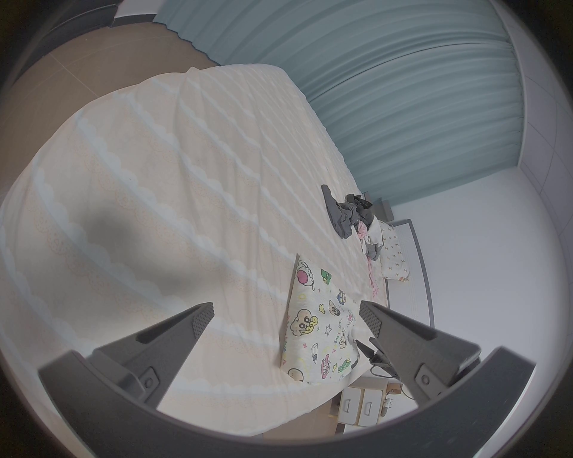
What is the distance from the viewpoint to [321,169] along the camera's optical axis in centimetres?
60.0

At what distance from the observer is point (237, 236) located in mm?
214

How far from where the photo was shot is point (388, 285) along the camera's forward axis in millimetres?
1393

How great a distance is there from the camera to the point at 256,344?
0.18 metres

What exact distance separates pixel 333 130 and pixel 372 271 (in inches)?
48.93

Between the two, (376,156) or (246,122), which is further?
(376,156)

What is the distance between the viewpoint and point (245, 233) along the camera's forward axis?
22.6cm

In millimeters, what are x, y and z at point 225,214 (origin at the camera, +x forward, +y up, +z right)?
(207, 21, -83)

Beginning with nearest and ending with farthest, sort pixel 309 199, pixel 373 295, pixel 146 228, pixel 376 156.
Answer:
pixel 146 228, pixel 309 199, pixel 373 295, pixel 376 156

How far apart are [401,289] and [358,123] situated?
1646 millimetres

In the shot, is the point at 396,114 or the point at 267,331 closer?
the point at 267,331

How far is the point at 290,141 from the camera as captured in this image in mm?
446

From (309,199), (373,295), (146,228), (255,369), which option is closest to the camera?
(146,228)

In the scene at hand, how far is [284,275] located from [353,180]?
127.8 cm

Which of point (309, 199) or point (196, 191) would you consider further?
point (309, 199)

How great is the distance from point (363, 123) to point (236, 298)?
159.7cm

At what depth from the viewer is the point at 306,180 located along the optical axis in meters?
0.45

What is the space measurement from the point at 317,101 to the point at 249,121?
1.17m

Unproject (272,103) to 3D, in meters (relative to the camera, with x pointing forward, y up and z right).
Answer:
(0.430, 0.420, -0.045)

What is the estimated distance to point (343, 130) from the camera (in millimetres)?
1228

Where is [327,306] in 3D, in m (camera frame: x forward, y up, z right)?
(0.289, -0.159, 0.086)

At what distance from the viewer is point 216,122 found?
0.23 m

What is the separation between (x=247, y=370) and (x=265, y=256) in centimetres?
16.8
